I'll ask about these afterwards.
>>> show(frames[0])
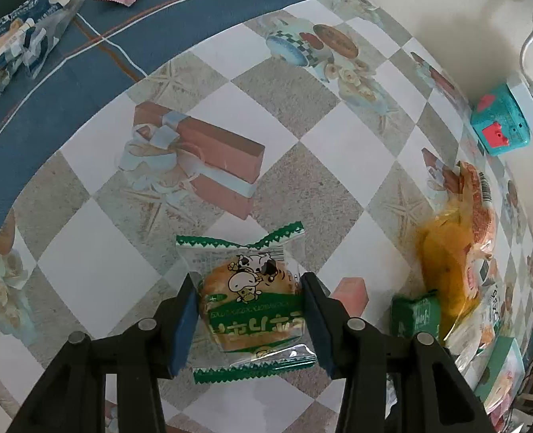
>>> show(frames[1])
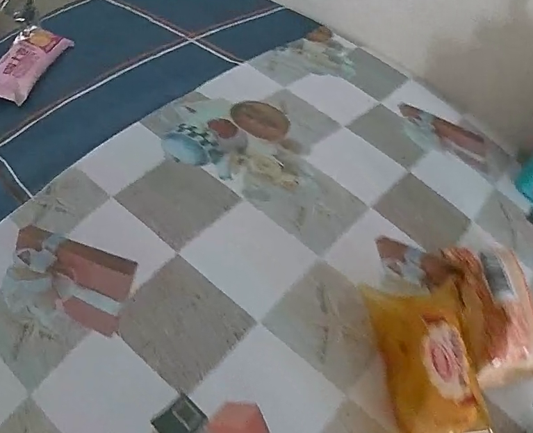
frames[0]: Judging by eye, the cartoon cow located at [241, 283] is 103 millimetres from the camera.
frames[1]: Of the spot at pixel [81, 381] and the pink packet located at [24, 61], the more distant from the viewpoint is the pink packet located at [24, 61].
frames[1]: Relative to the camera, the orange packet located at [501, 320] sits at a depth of 220 millimetres.
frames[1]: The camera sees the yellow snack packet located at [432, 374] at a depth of 184 millimetres.
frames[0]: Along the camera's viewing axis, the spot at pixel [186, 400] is 111 millimetres out.
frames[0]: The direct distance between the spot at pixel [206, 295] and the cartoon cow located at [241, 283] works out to 17 millimetres.
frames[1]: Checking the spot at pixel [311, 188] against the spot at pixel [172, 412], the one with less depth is the spot at pixel [172, 412].
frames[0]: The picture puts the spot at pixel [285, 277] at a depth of 107 millimetres.
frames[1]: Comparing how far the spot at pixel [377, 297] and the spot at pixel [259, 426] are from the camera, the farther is the spot at pixel [377, 297].
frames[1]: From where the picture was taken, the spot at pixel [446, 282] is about 269 millimetres away.
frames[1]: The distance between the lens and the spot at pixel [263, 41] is 423 millimetres.
